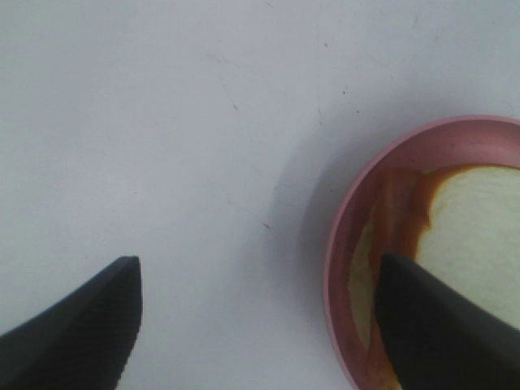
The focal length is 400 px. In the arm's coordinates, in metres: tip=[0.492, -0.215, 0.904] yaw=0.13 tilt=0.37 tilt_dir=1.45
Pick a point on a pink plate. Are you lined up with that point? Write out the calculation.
Pink plate: pixel (475, 138)
Going straight down, the gripper lands at: (232, 225)
Gap right in the picture: about 0.155 m
Gap up in the picture: about 0.057 m
Picture right, in the arm's axes = (cos(yaw), sin(yaw)) = (cos(0.13), sin(0.13)) = (0.992, 0.130)
Picture up, in the arm's axes = (-sin(yaw), cos(yaw)) = (-0.130, 0.992)
Move = gap right * picture right + gap up * picture up = 0.155 * (0.992, 0.130) + 0.057 * (-0.130, 0.992) = (0.146, 0.077) m
Target = tip + move = (0.492, -0.215) + (0.146, 0.077) = (0.638, -0.138) m
Distance to move = sqrt(0.146^2 + 0.077^2) = 0.165 m
Lined up (within 0.02 m)? 0.165 >= 0.02, so no
